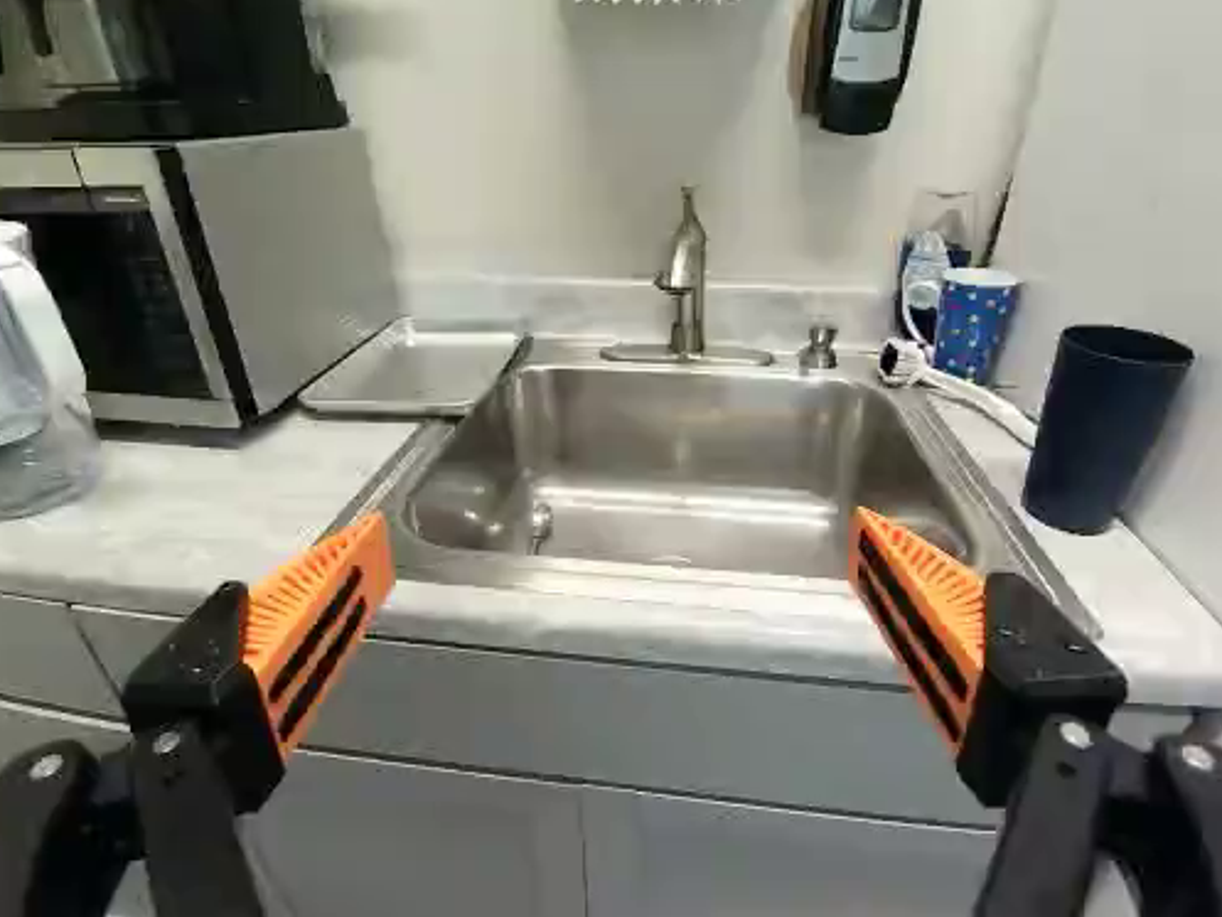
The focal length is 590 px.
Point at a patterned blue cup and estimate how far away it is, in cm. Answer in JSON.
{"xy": [977, 320], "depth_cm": 73.2}
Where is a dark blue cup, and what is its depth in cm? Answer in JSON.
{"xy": [1100, 431], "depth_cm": 46.8}
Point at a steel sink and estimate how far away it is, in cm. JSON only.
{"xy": [692, 456], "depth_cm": 87.8}
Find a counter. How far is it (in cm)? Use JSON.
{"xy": [178, 519], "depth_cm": 55.1}
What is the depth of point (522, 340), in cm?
91.8
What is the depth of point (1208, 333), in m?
0.45
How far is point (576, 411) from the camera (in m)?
0.88
